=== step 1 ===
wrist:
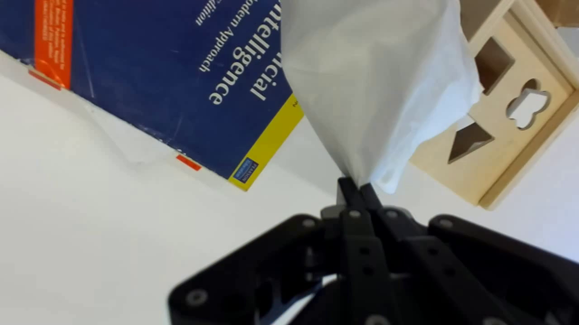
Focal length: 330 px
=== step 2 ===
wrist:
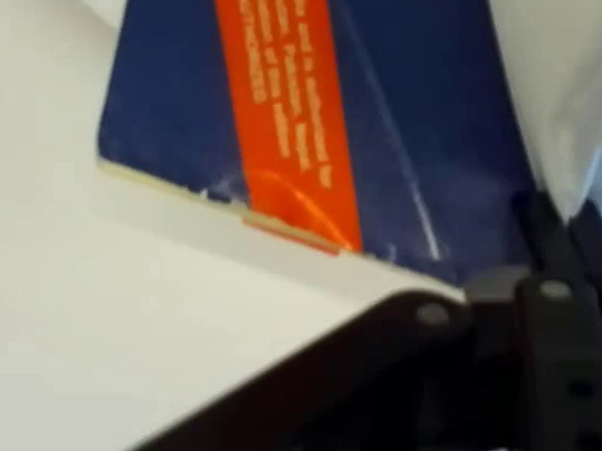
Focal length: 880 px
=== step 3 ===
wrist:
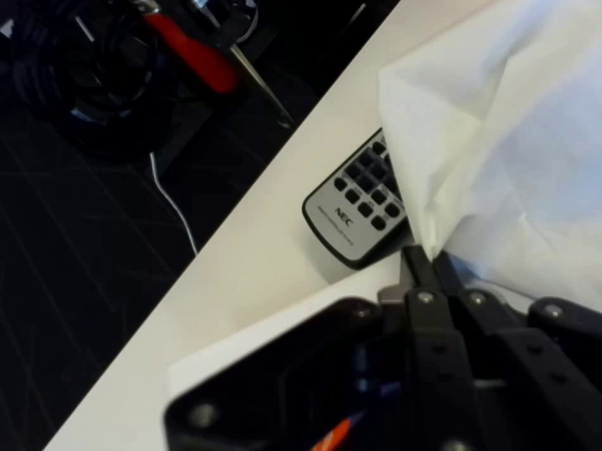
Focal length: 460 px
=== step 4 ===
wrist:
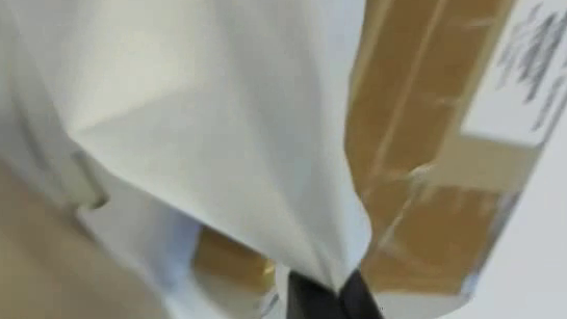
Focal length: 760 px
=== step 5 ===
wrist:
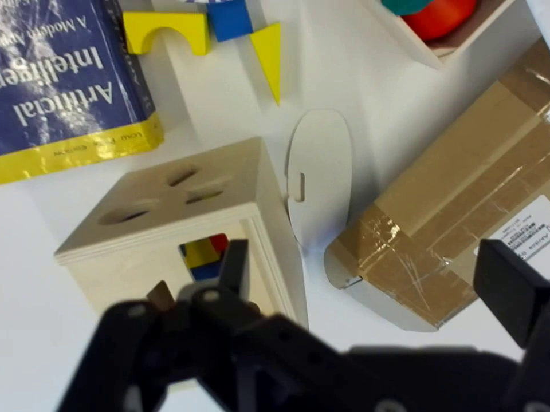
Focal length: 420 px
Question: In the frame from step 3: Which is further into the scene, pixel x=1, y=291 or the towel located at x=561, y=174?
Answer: Pixel x=1, y=291

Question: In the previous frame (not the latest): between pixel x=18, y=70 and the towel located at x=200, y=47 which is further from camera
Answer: Pixel x=18, y=70

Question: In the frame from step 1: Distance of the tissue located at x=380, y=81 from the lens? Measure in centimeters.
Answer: 16 centimetres

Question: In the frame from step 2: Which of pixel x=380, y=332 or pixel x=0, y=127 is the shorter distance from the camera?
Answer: Pixel x=380, y=332

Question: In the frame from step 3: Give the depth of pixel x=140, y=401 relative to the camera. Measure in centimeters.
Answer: 26 centimetres

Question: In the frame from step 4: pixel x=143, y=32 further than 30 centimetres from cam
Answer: Nope

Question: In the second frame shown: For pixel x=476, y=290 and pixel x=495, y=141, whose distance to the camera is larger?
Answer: Pixel x=495, y=141

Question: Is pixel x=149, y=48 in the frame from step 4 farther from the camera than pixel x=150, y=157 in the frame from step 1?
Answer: Nope

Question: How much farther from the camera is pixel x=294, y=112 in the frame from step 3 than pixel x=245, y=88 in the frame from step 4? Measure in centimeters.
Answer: 140 centimetres

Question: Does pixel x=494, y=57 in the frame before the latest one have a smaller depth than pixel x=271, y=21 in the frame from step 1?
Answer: Nope

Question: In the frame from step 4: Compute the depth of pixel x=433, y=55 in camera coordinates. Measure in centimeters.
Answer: 32 centimetres

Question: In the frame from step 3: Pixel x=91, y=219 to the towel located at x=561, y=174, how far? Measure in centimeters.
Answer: 199 centimetres

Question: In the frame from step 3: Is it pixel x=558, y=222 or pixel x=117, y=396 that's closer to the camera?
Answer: Pixel x=558, y=222

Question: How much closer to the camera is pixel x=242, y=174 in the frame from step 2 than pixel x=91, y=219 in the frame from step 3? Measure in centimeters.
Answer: 173 centimetres

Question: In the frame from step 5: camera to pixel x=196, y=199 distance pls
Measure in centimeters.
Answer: 31 centimetres

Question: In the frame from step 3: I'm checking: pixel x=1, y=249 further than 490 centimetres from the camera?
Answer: Nope

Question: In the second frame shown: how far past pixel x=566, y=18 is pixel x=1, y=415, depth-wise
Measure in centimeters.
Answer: 13 centimetres

